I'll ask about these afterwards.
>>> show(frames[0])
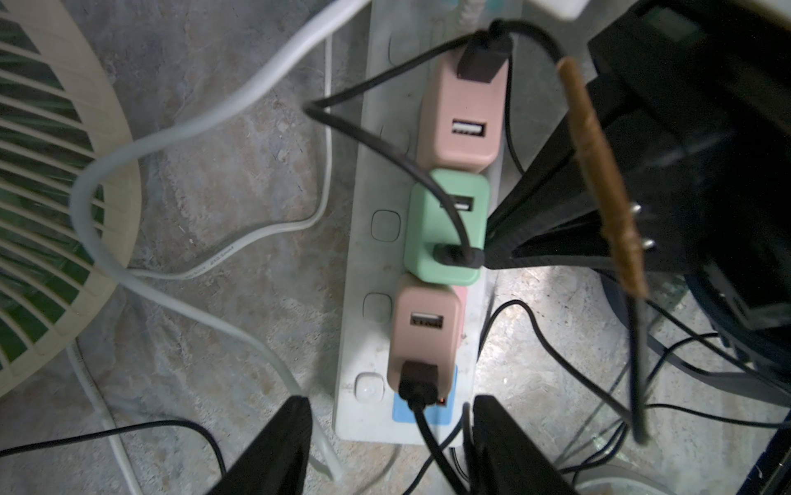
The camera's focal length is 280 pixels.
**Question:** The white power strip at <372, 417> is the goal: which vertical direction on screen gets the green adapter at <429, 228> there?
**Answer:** down

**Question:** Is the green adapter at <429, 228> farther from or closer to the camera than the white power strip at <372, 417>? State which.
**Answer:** closer

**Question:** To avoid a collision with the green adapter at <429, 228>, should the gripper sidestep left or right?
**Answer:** left

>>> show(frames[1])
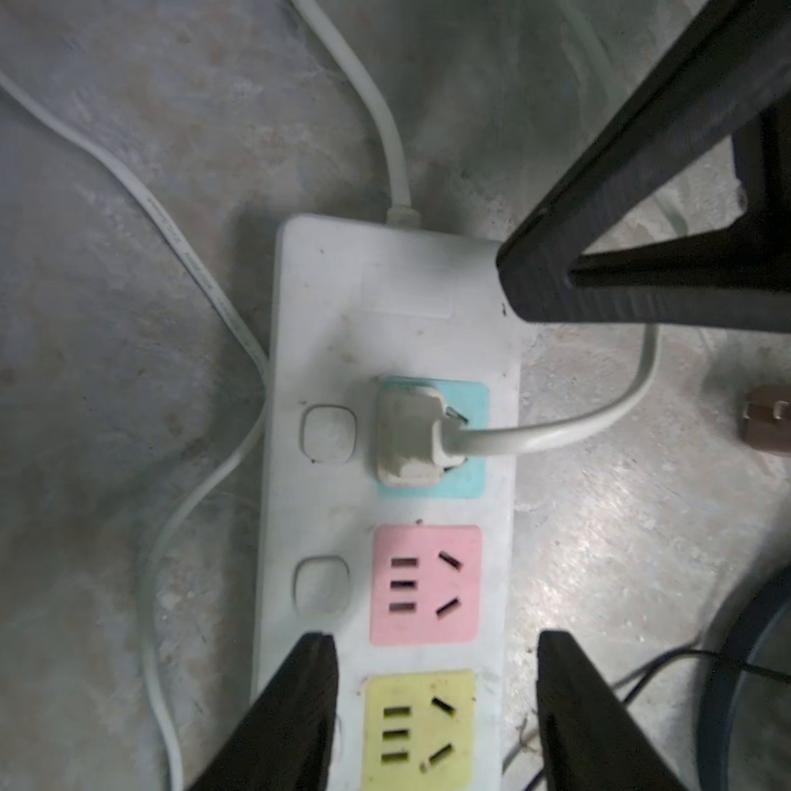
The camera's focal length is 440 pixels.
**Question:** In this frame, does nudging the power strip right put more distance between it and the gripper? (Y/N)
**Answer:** N

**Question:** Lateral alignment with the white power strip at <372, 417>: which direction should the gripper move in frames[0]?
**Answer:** left

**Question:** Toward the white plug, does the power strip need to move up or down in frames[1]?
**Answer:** up

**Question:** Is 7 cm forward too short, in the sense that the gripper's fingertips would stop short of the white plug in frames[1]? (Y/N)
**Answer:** N

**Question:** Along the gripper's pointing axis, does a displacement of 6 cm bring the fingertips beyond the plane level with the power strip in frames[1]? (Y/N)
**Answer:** Y

